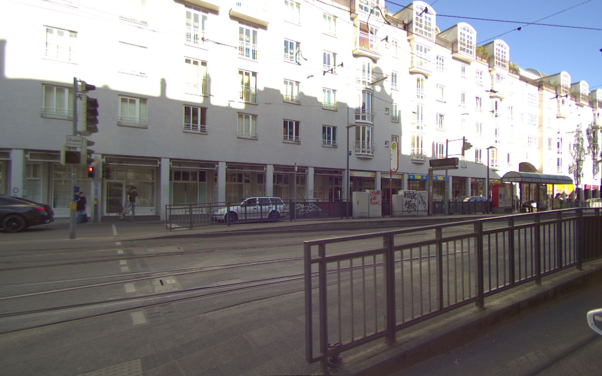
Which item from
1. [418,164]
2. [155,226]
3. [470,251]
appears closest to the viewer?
[470,251]

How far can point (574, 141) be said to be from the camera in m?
47.7

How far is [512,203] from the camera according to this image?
23628 mm

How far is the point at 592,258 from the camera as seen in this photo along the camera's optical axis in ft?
18.4

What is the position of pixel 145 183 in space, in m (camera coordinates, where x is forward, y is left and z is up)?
(20.22, 10.31, 0.40)

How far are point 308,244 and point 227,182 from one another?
1521 cm

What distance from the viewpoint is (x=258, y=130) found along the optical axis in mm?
20641

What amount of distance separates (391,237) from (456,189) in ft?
102

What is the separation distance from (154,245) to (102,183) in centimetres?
1283

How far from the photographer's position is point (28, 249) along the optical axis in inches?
329

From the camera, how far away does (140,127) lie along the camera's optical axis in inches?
673

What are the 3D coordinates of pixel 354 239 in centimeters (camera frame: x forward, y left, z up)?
(979, -162, -151)

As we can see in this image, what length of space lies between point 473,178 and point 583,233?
37.7 m

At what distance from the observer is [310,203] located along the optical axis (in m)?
14.4

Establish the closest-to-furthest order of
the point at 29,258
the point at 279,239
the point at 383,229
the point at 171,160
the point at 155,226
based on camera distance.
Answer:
1. the point at 29,258
2. the point at 279,239
3. the point at 383,229
4. the point at 155,226
5. the point at 171,160

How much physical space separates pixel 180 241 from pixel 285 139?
13476mm

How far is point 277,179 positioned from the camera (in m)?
25.7

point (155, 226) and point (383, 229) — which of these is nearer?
point (383, 229)

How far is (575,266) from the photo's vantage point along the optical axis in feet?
17.1

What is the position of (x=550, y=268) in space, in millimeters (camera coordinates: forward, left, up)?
(4724, -3777, -1154)

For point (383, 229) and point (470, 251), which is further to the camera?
point (383, 229)

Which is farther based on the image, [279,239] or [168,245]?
[279,239]

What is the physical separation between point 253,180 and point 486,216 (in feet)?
51.3
